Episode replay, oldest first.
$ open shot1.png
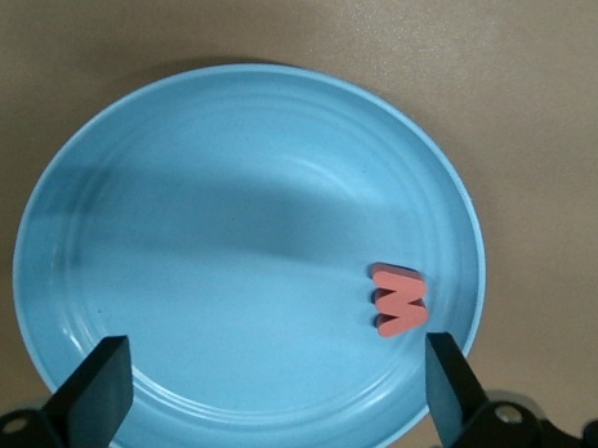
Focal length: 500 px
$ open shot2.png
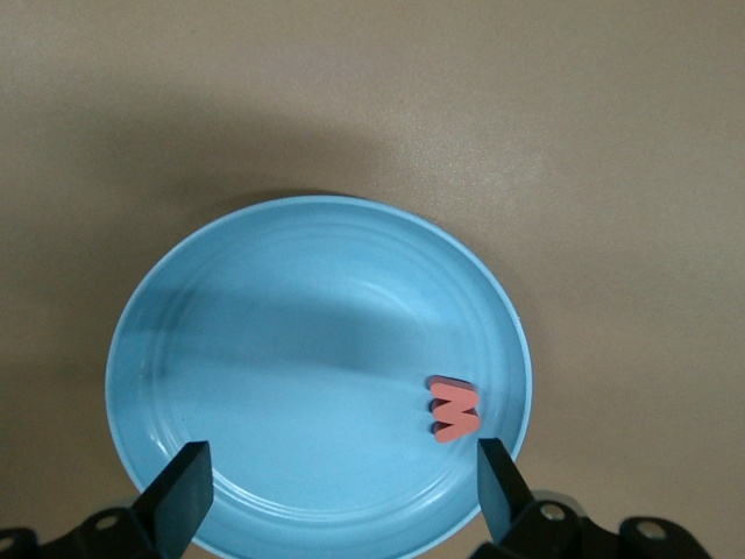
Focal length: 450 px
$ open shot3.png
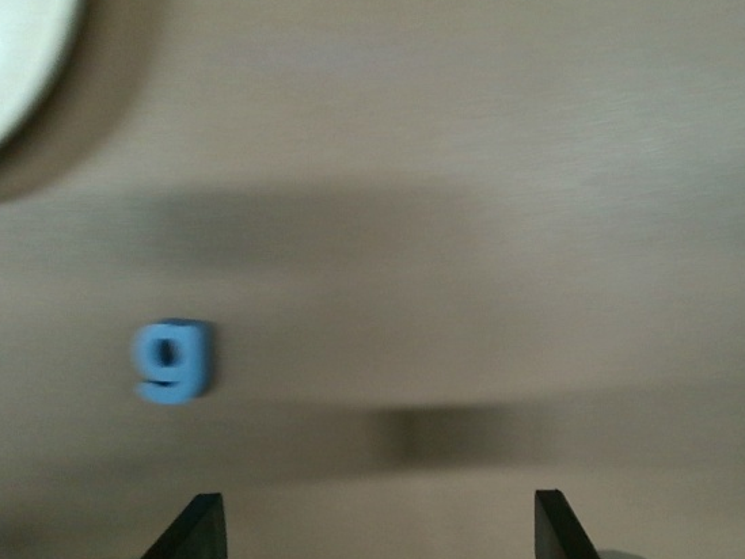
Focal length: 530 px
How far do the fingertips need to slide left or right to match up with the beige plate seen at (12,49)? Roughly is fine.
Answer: Left 5 inches
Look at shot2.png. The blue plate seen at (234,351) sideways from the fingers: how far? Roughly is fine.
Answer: Left 2 inches
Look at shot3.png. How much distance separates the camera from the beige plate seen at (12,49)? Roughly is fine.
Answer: Approximately 7 inches
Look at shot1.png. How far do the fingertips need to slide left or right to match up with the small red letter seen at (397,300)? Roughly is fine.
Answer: Right 2 inches
